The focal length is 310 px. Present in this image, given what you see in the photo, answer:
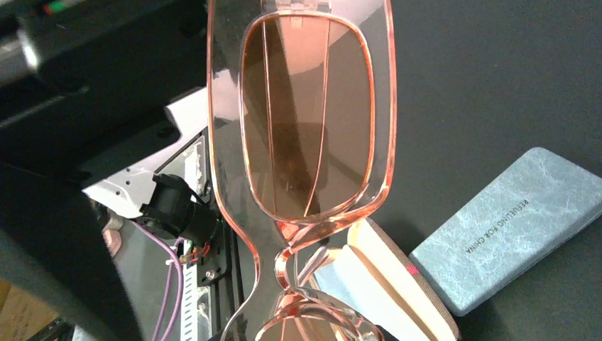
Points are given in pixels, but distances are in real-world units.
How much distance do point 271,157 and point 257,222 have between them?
0.057ft

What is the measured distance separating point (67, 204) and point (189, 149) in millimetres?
683

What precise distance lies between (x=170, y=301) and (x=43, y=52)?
547mm

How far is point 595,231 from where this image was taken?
251 mm

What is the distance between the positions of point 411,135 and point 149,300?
54.4 centimetres

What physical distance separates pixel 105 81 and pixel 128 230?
2.546ft

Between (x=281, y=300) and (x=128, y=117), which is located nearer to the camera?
(x=281, y=300)

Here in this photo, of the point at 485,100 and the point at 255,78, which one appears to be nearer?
the point at 255,78

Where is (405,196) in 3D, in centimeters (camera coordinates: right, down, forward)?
(12.9, 3.0, 36.6)

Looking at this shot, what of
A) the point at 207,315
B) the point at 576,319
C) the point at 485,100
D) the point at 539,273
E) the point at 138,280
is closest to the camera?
the point at 576,319

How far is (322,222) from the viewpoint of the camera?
82mm

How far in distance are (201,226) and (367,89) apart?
0.475 metres

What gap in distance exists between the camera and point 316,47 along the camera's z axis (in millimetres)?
85

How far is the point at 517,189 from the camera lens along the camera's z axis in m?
0.268

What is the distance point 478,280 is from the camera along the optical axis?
0.254 metres

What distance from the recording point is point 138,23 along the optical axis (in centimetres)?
8.4

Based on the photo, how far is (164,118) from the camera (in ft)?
0.407

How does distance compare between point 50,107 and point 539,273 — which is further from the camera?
point 539,273

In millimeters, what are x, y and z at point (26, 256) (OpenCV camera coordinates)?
(-77, 24, 87)

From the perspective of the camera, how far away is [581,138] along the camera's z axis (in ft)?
0.940

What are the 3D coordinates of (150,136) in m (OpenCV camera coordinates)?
(-0.061, -0.015, 0.128)

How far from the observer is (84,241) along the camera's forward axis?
4.26 inches

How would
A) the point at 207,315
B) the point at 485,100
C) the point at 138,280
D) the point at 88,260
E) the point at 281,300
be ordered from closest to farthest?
1. the point at 281,300
2. the point at 88,260
3. the point at 485,100
4. the point at 207,315
5. the point at 138,280
